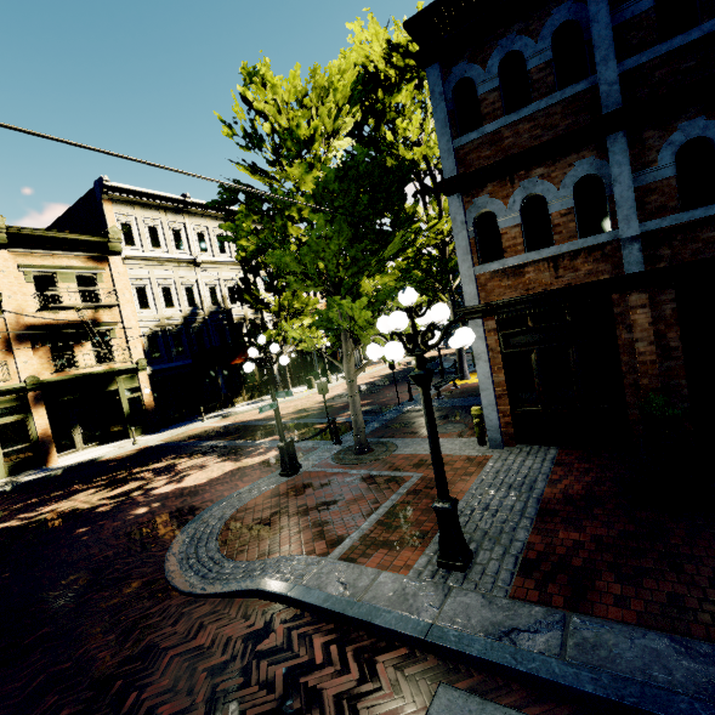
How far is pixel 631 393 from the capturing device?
7.74m

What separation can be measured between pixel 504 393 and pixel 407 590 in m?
5.47

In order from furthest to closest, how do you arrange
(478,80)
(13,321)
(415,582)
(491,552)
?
(13,321) > (478,80) > (491,552) > (415,582)

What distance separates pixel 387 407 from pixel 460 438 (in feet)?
22.6

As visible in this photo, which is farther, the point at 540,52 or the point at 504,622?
the point at 540,52

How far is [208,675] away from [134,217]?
25075 millimetres

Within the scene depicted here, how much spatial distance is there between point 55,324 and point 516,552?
22.0 meters

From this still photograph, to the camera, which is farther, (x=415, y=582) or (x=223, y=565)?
(x=223, y=565)

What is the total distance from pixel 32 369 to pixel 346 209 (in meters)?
17.3

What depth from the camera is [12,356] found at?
17.1 meters

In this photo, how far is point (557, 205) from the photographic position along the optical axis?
7.93 meters

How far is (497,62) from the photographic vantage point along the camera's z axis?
8137 mm

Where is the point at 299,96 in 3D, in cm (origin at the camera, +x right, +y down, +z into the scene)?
(-144, -640, 964)

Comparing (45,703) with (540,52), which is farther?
(540,52)

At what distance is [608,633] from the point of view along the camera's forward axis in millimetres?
3708

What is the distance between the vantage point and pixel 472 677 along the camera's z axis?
3.63m

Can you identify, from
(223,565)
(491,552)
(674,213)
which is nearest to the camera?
(491,552)

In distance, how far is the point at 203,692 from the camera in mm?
3965

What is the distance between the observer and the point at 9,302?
56.0 ft

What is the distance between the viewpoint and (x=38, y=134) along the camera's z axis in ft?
8.41

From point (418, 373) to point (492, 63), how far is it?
730cm

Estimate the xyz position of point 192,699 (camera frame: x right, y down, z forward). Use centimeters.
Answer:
(-171, 355, 390)

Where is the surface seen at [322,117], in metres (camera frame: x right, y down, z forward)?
(-0.77, -5.17, 8.46)
